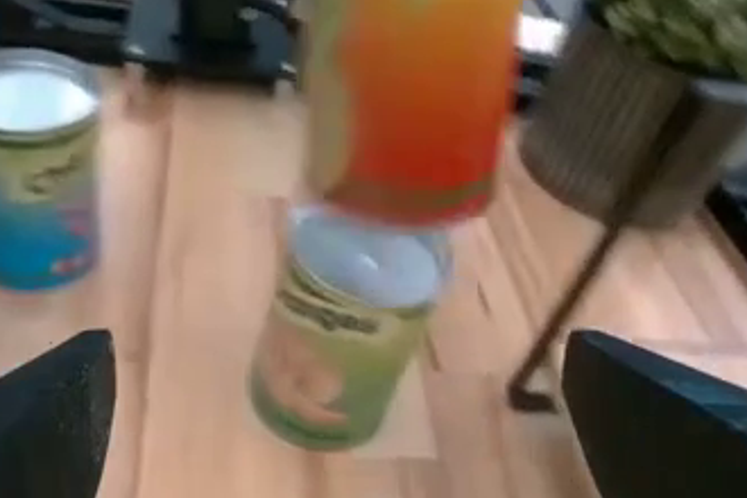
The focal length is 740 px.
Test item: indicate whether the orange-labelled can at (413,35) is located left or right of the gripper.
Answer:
right
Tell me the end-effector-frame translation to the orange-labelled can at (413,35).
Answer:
right by 24 mm, up by 36 mm and forward by 105 mm
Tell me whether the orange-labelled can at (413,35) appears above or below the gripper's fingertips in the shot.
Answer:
above
